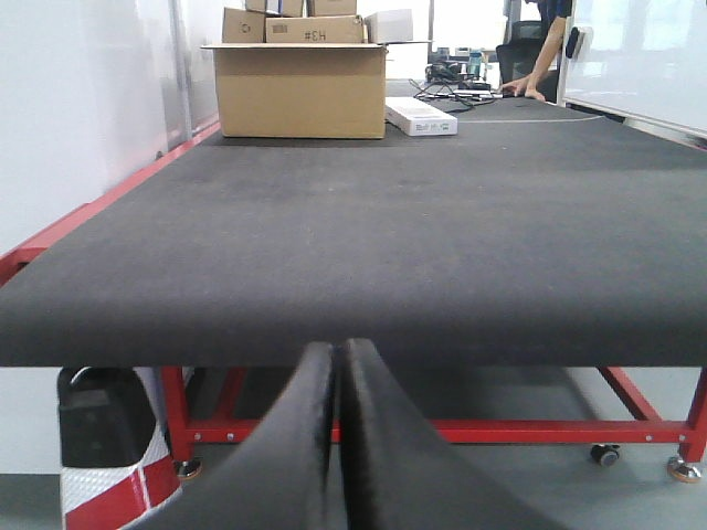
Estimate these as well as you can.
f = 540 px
Query: Which sits in front relative to the camera, the conveyor at (387, 221) or the spot at pixel (633, 57)?
A: the conveyor at (387, 221)
B: the spot at pixel (633, 57)
Result: A
Query: the spot at pixel (82, 182) or the spot at pixel (227, 284) nearer to camera
A: the spot at pixel (82, 182)
B: the spot at pixel (227, 284)
Result: B
Query: Is the cardboard box at (299, 87) more distant from the camera than 200 centimetres?
A: Yes
B: No
Result: B
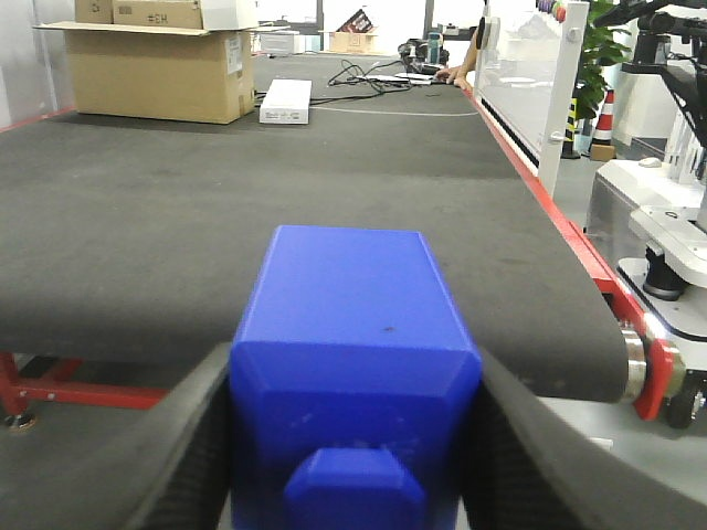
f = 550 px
Query: Which sits in front relative to the camera, the conveyor at (166, 210) or the spot at pixel (536, 56)?
A: the conveyor at (166, 210)
B: the spot at pixel (536, 56)
Result: A
Query: the spot at pixel (17, 443) or the spot at pixel (125, 219) nearer to camera
A: the spot at pixel (125, 219)
B: the spot at pixel (17, 443)
Result: A
Query: Is the spot at pixel (434, 138) more distant from the camera than 340 centimetres?
A: No
B: Yes
Result: A
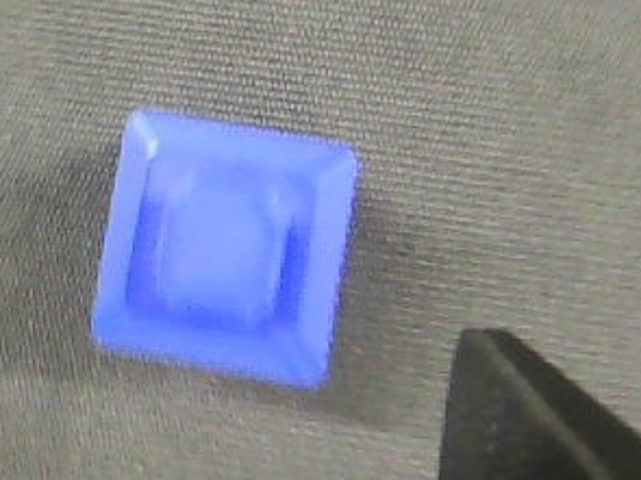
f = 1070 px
Query: Which sits in front relative to the camera, the spot at pixel (309, 279) or the spot at pixel (57, 174)?
A: the spot at pixel (57, 174)
B: the spot at pixel (309, 279)
Result: B
Query: the spot at pixel (298, 177) or the spot at pixel (622, 53) nearer to camera
A: the spot at pixel (622, 53)
B: the spot at pixel (298, 177)
Result: B
Query: Is the small blue block at (227, 246) more distant from the camera than 9.6 centimetres?
A: Yes
B: No
Result: A
